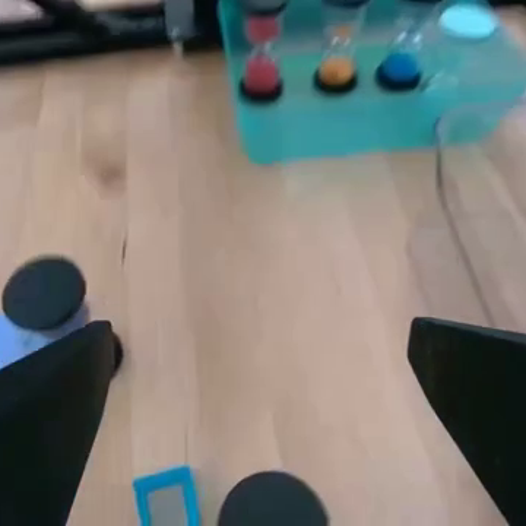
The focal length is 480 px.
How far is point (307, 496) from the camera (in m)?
0.200
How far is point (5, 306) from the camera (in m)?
0.260
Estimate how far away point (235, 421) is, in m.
0.316
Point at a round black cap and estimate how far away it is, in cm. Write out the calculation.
Position in the image: (44, 290)
Endpoints: (3, 292), (85, 292)
Size in pixels = 85 - 3 = 82 px
True size ≈ 4.6 cm
Distance = focal length * true size / size in pixels = 480 * 4.6 / 82 = 26.9 cm
